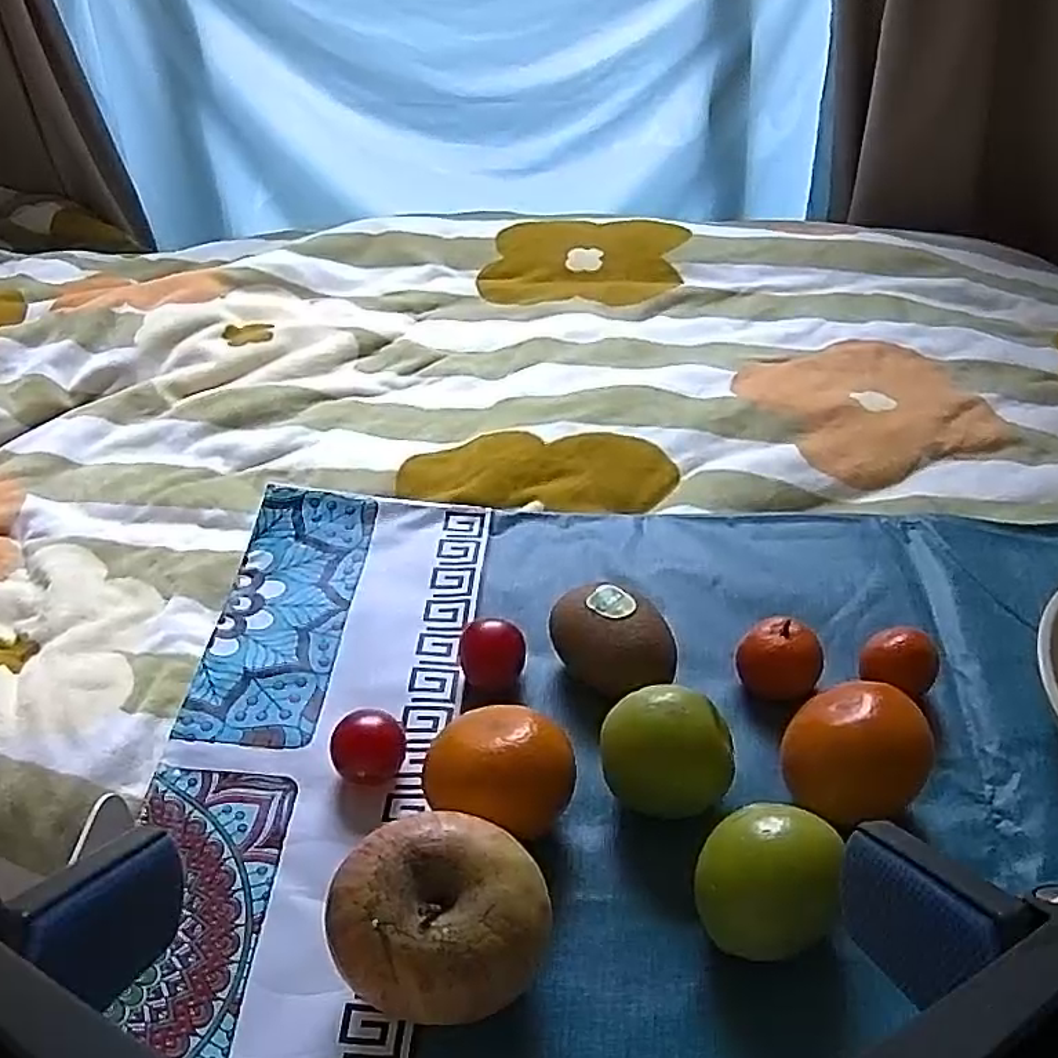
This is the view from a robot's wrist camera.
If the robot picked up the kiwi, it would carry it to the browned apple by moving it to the left in the frame.
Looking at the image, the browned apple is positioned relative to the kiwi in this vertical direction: down.
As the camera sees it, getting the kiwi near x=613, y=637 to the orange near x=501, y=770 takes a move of 48 mm to the left, 47 mm down and 64 mm back.
